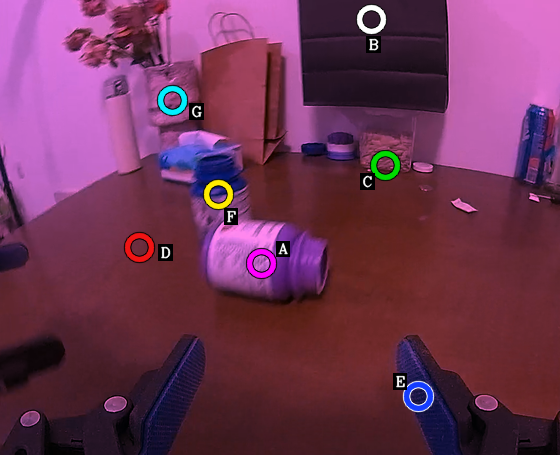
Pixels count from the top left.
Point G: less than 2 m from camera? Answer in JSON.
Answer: {"answer": true}
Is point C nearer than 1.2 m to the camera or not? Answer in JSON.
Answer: {"answer": true}
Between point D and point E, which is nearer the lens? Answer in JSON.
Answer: {"answer": "point E"}
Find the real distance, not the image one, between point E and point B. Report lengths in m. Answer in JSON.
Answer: {"answer_m": 0.535}
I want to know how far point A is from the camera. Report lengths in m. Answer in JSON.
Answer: {"answer_m": 0.248}
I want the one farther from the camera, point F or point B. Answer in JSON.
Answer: {"answer": "point B"}
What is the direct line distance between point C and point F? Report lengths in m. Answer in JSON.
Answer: {"answer_m": 0.360}
